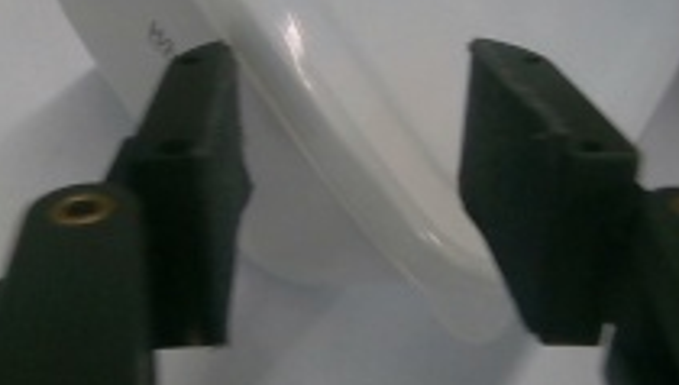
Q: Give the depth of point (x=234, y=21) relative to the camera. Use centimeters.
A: 10.2 cm
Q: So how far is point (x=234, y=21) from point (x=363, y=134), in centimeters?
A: 2.6 cm
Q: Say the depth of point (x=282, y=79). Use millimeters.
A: 102 mm
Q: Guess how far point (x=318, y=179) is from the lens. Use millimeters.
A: 109 mm
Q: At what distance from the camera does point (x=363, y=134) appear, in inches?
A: 4.1 in
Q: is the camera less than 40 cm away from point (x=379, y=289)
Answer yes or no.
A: Yes
